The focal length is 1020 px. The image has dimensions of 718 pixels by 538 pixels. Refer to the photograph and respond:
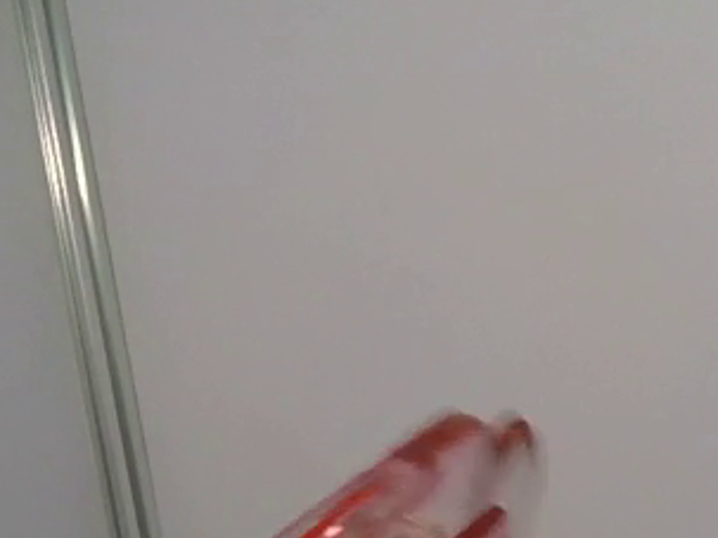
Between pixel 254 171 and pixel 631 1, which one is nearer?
pixel 631 1

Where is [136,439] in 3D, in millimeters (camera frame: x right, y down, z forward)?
(-177, 138, 820)

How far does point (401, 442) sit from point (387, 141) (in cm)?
18.2

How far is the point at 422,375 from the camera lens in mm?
608

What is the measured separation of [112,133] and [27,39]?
0.10m

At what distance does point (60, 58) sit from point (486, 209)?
42.7 cm

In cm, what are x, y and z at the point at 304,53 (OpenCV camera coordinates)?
(-3.2, -13.3, 66.2)

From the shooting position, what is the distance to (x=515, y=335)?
0.56m

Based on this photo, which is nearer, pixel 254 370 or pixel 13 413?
pixel 254 370

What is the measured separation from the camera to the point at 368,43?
0.62m

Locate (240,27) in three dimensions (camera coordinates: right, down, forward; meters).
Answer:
(-0.076, -0.157, 0.703)

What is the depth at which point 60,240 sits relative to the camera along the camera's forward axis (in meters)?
0.84

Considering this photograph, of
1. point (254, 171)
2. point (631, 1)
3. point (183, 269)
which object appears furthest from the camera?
point (183, 269)

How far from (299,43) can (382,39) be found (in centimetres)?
7.1

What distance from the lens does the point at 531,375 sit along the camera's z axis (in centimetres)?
55.2

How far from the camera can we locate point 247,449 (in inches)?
28.70

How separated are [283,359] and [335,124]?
162mm

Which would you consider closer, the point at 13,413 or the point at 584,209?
the point at 584,209

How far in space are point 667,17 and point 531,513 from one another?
0.27 m

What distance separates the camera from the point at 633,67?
50.1 cm

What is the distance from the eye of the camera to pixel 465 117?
1.884 ft

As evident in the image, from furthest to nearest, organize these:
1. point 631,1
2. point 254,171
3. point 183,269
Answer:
point 183,269 > point 254,171 > point 631,1

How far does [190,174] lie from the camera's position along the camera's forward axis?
2.467 feet
